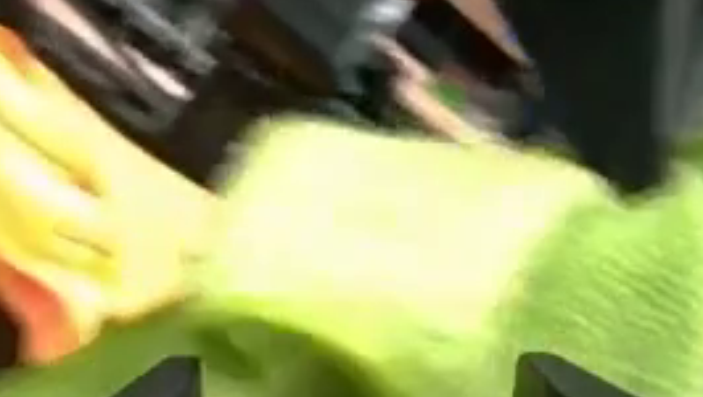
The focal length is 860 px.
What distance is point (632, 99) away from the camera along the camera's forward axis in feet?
0.51

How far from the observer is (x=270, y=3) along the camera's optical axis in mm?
522

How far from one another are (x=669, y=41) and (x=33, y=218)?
10.62 inches

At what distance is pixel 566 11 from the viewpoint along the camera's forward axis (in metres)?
0.17

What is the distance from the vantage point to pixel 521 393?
10.4 cm

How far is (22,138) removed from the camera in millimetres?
388

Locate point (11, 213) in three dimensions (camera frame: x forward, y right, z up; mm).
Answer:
(343, -142, -6)

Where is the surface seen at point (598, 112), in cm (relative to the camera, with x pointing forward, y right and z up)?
(15.9, 4.4, 1.5)

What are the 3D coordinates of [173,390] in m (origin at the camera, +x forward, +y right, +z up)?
(0.090, -0.019, -0.021)

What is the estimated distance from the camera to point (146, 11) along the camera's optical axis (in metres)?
2.11

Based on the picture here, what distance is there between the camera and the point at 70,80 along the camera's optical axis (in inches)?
20.77

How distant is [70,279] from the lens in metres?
0.34

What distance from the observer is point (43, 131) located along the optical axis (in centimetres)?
40.3
